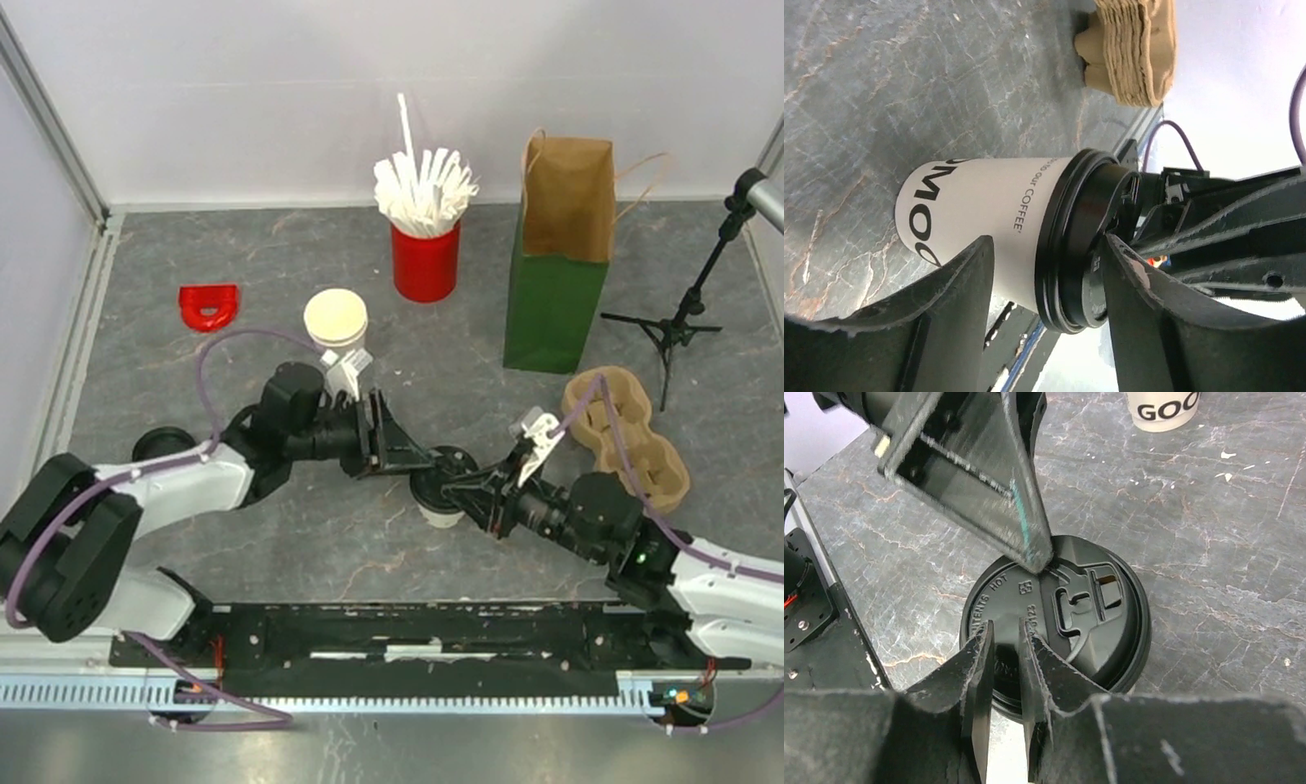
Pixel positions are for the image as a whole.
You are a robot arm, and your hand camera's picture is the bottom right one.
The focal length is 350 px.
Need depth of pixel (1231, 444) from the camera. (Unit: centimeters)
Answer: 32.4 cm
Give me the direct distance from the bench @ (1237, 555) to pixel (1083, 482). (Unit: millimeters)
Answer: 155 mm
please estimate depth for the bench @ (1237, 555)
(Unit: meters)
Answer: 0.272 m
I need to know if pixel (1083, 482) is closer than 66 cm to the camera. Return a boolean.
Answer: True
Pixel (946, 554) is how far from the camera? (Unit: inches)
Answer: 14.2 in
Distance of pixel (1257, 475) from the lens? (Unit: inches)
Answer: 11.9 in
